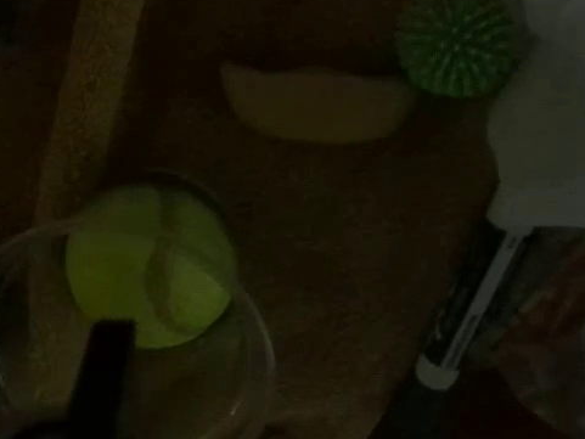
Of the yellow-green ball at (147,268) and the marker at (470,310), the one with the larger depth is the marker.
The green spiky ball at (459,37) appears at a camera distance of 28.4 cm.
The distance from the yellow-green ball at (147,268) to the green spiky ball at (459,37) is 12.4 cm.
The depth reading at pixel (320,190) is 33.9 cm.
